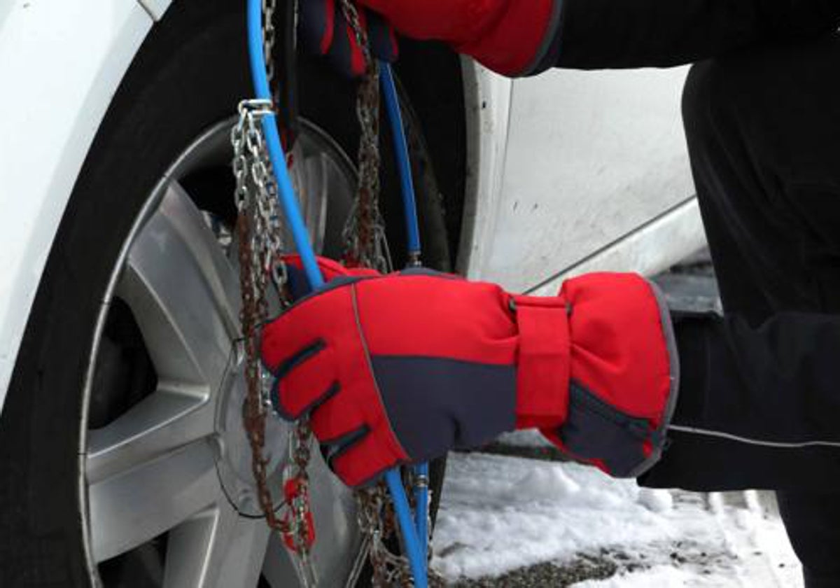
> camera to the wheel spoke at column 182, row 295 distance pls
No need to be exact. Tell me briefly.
About 5 ft.
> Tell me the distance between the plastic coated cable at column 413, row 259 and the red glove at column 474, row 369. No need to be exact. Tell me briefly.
Estimated: 1 ft.
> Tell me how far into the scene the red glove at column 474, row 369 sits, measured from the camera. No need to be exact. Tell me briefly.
Around 4 ft.
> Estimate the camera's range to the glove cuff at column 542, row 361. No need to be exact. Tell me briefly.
I'd say 4 ft.
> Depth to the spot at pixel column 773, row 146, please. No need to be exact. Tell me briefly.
Maybe 5 ft.
